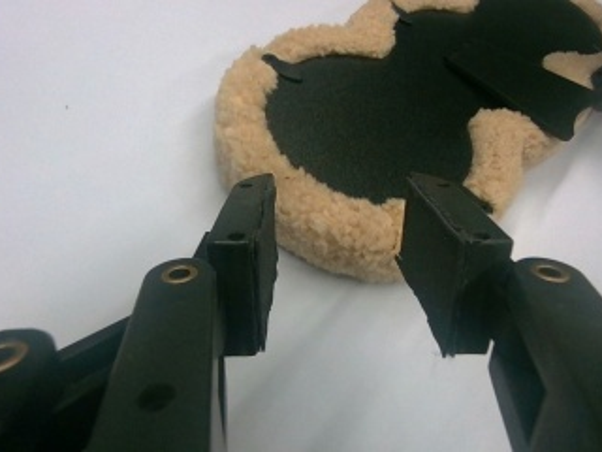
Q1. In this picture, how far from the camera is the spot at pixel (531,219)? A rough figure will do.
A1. It's roughly 20 cm from the lens.

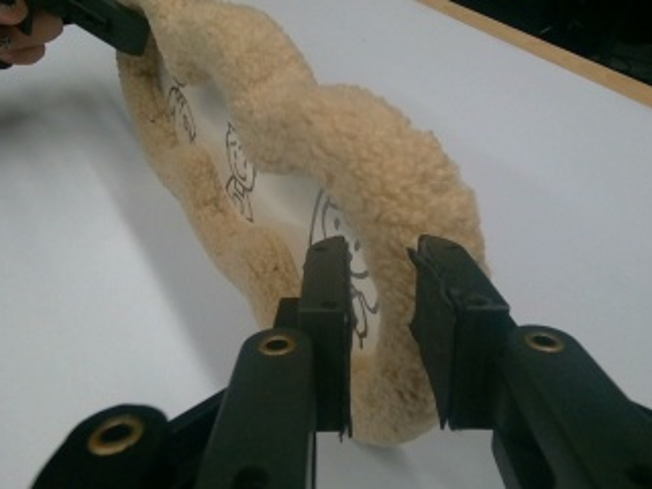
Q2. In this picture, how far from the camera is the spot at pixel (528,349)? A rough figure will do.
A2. It's roughly 7 cm from the lens.

